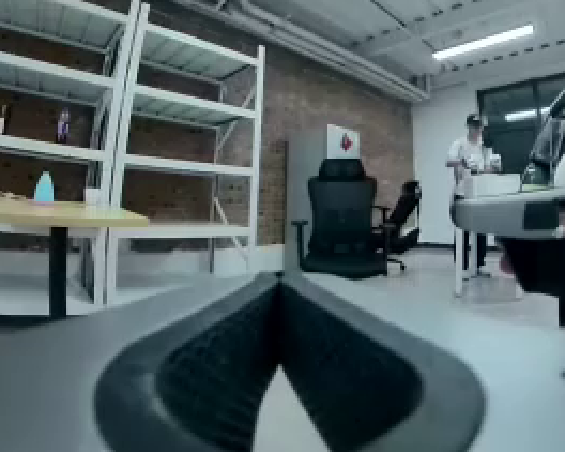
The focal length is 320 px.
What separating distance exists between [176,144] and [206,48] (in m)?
0.877

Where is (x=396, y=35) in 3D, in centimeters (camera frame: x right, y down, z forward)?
(141.6, -220.7, 327.1)

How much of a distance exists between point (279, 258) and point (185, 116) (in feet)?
5.347

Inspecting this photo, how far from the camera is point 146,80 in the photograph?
2264 millimetres

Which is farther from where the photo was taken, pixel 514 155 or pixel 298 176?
pixel 514 155

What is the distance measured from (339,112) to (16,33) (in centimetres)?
342.3

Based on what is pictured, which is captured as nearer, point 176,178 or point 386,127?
point 176,178

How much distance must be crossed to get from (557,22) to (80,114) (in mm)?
5140

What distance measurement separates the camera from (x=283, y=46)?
313.2 centimetres

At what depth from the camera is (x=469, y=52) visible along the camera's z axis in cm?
375.2

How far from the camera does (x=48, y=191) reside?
1208 millimetres

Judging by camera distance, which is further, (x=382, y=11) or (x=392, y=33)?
(x=392, y=33)

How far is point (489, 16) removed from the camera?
248.5cm

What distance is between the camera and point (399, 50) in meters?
3.824

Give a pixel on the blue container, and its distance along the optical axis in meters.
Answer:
(41, 189), 1.196 meters

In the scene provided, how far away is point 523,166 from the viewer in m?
4.094

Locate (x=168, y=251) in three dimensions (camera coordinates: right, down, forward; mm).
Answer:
(-894, 228, 2566)

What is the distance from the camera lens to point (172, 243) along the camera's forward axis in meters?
2.580
